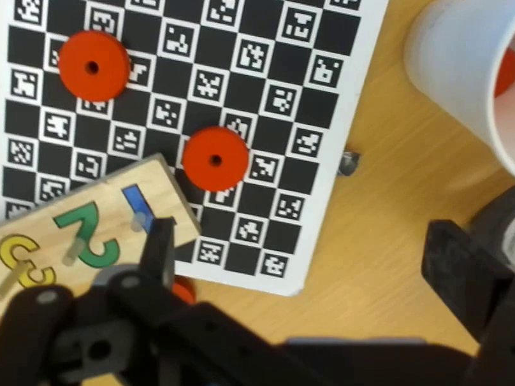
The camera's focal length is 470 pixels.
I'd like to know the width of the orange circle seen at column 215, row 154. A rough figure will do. The orange circle seen at column 215, row 154 measures 4 cm across.
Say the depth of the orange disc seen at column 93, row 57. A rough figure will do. The image puts the orange disc seen at column 93, row 57 at a depth of 24 cm.
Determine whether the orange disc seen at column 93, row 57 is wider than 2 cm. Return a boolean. True
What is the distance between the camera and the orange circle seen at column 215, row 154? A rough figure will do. The scene depth at the orange circle seen at column 215, row 154 is 25 cm.
